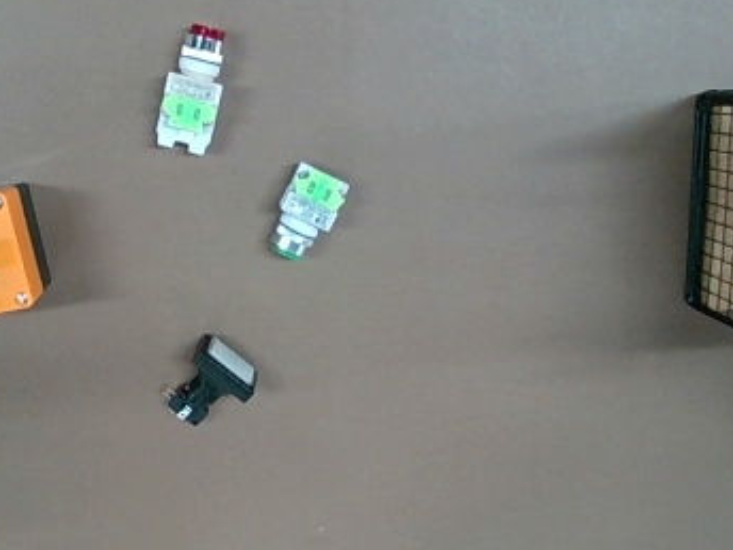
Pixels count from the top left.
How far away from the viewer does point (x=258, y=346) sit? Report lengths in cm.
61.0 cm
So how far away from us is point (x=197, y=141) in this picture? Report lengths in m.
0.549 m
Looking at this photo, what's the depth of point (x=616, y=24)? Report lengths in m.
0.600 m
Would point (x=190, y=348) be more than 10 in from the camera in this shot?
Yes
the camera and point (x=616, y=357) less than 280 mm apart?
No
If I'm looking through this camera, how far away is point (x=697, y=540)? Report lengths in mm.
709 mm
